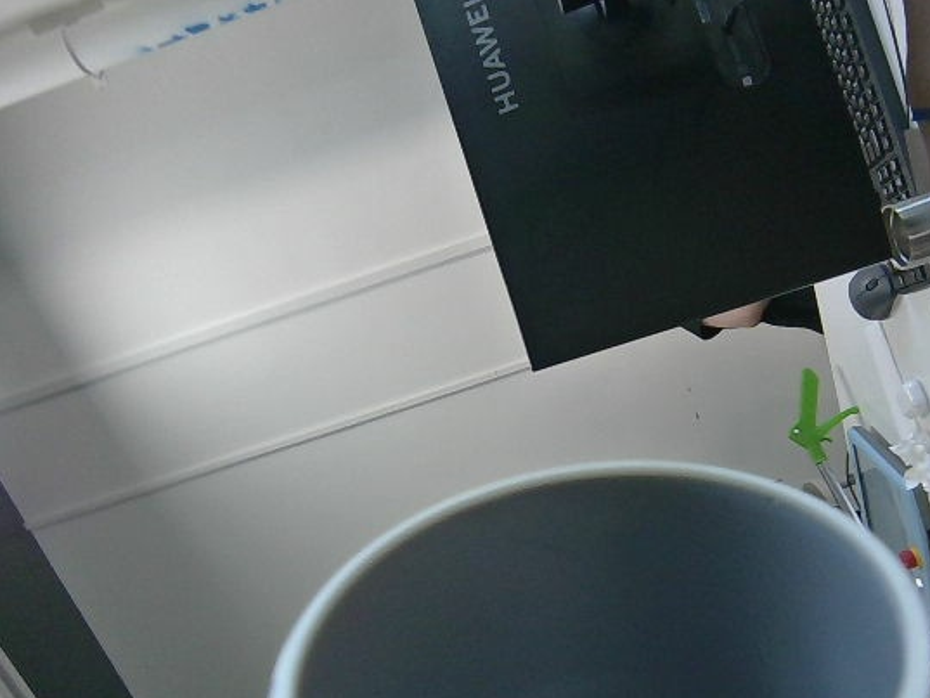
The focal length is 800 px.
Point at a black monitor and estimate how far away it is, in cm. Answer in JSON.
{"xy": [662, 151], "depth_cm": 67.3}
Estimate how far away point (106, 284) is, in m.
2.593
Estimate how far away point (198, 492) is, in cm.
280.2
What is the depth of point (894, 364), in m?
1.117
